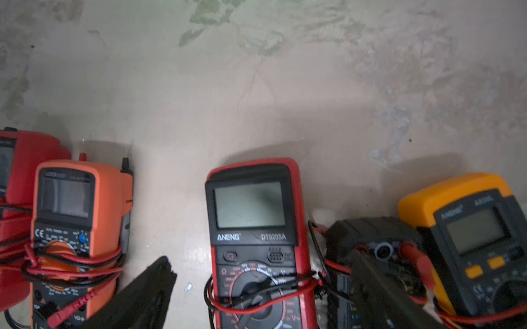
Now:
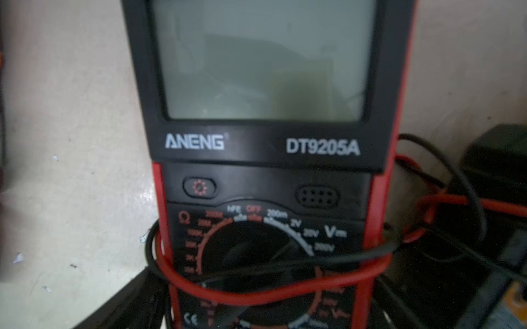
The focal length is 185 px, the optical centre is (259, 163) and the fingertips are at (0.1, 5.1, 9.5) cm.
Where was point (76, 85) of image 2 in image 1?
[159, 211]
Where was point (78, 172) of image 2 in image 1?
[157, 253]
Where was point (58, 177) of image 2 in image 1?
[148, 256]
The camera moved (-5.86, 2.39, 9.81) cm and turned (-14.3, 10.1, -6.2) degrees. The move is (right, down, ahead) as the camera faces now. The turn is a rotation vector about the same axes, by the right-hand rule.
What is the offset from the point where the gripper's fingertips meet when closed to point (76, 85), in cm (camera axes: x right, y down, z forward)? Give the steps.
Same point in image 1: (159, 211)
Lens distortion: small, but non-square pixels can throw off triangulation
Estimated depth ≈ 9.5 cm
Right of the camera ≈ -9.5 cm
Down from the camera ≈ -3.8 cm
From the fingertips = (right, down, depth) − fingertips = (-9.5, -3.8, 9.5) − (0.1, 5.1, 9.5) = (-9.6, -8.9, 0.0) cm
Would closing now pinch that exact spot? no
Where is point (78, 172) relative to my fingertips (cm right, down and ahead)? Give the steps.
Same point in image 1: (157, 253)
Lens distortion: small
With the camera's turn undone = (157, 253) rotated by (14.3, -10.1, 6.2) degrees = (113, 195)
Shift in x = 113 − 78 = 35 px
Pixels from centre = 113 − 259 = -146 px
Depth = (focal length × move right − pixels from centre × move ahead) / shift = (185 × (-5.86) − (-146) × 9.81) / 35 = (-1084.1 − (-1432.26)) / 35 = 348.16 / 35 = 9.9 cm
Right of the camera = (x − centre x) × depth / focal length = (78 − 259) × 9.9 / 185 = -9.7 cm
Down from the camera = (y − centre y) × depth / focal length = (172 − 163) × 9.9 / 185 = 0.5 cm
From the fingertips = (right, down, depth) − fingertips = (-9.7, 0.5, 9.9) − (0.1, 5.1, 9.5) = (-9.8, -4.6, 0.4) cm
Would closing now pinch that exact spot? no
